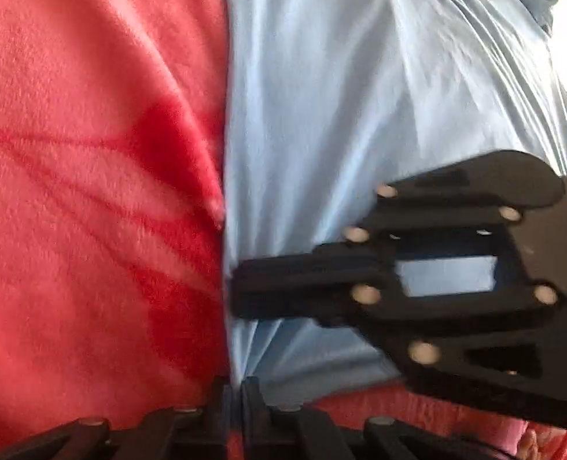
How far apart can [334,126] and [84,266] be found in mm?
127

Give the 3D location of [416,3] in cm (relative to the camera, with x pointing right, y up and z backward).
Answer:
(9.9, 16.5, -27.2)

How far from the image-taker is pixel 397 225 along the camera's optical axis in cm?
14.5

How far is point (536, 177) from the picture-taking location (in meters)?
0.144

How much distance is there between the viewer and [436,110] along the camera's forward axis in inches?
9.57

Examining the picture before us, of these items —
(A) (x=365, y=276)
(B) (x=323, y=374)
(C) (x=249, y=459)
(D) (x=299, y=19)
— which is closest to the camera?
(C) (x=249, y=459)

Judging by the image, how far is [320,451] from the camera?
0.077m

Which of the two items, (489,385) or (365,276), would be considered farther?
(365,276)

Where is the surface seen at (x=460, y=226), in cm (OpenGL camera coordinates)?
(5.9, 0.3, -13.7)

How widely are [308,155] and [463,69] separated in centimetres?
17.3

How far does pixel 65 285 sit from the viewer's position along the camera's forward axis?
0.125 meters

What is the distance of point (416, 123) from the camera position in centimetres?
22.7

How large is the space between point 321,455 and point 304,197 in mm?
121

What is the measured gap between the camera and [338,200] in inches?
7.43

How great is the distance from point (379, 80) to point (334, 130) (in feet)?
0.164

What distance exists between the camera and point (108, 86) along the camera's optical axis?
0.144 metres

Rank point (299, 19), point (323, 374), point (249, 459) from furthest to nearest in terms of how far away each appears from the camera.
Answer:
1. point (299, 19)
2. point (323, 374)
3. point (249, 459)

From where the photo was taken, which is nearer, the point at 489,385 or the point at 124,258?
the point at 489,385

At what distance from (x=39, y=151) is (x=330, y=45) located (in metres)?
0.151

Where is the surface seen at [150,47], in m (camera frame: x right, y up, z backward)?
(-0.049, 0.073, -0.154)

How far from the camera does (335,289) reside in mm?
138

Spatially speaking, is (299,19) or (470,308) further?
(299,19)
